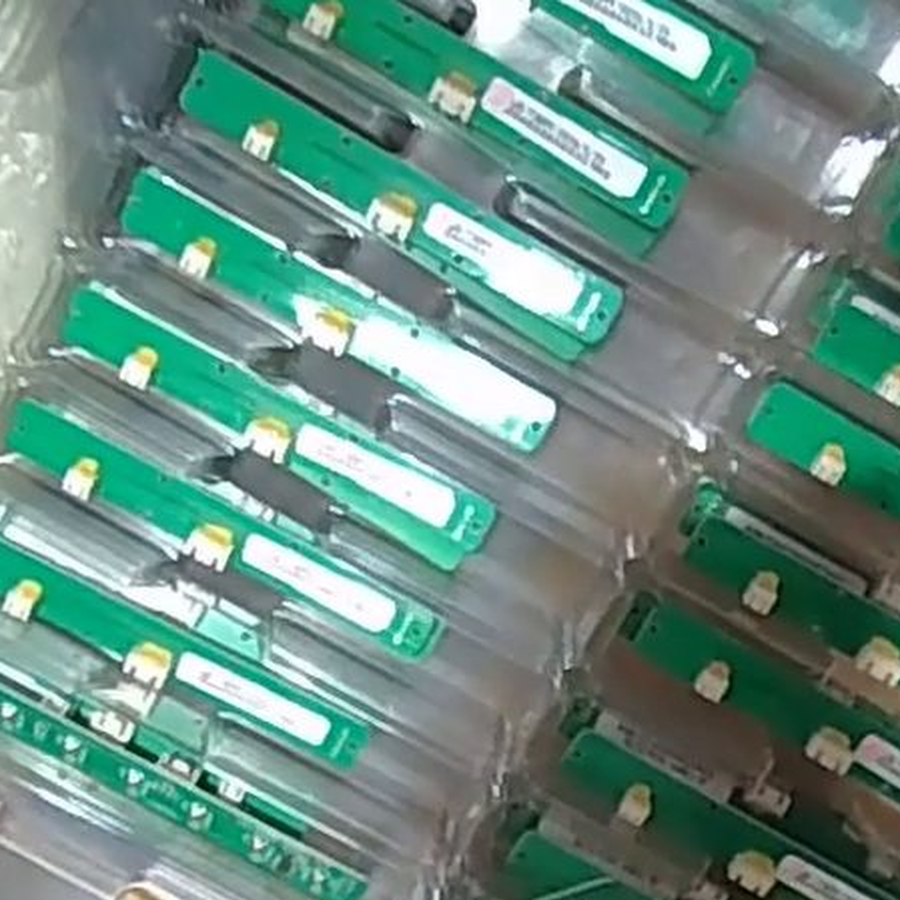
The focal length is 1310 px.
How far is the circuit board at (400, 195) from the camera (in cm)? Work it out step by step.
Edge pixels: (187, 78), (612, 325)
Actual size ≈ 14.3 cm
Size in pixels = √((612 − 187)² + (325 − 78)²) = 492 px
Depth = focal length × actual size / size in pixels = 1310 × 14.3 / 492 = 38.1 cm
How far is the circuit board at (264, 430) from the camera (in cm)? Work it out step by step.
Edge pixels: (67, 305), (482, 543)
Actual size ≈ 14.4 cm
Size in pixels = √((482 − 67)² + (543 − 305)²) = 478 px
Depth = focal length × actual size / size in pixels = 1310 × 14.4 / 478 = 39.5 cm
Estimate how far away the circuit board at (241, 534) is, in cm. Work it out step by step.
Edge pixels: (11, 426), (432, 648)
Actual size ≈ 14.6 cm
Size in pixels = √((432 − 11)² + (648 − 426)²) = 476 px
Depth = focal length × actual size / size in pixels = 1310 × 14.6 / 476 = 40.2 cm
